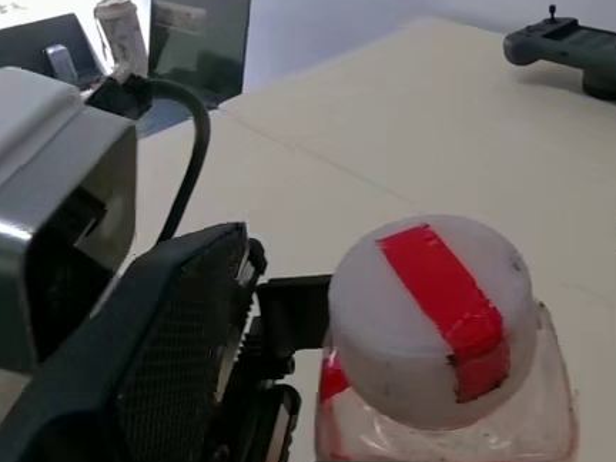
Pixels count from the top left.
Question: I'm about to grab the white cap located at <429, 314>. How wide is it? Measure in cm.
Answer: 3.4 centimetres.

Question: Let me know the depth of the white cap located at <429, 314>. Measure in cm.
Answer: 8.7 centimetres.

